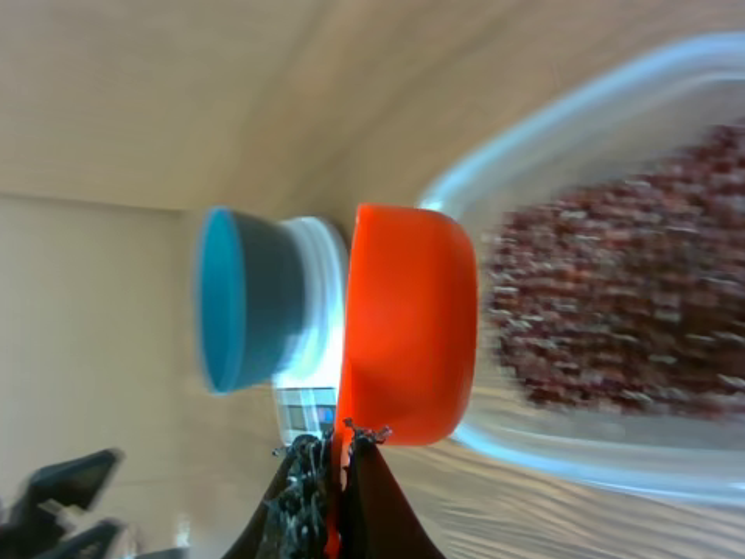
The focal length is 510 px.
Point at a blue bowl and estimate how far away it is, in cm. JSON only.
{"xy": [249, 287], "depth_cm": 37.7}
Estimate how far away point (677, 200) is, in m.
0.169
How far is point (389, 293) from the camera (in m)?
0.115
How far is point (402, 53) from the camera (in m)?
0.376
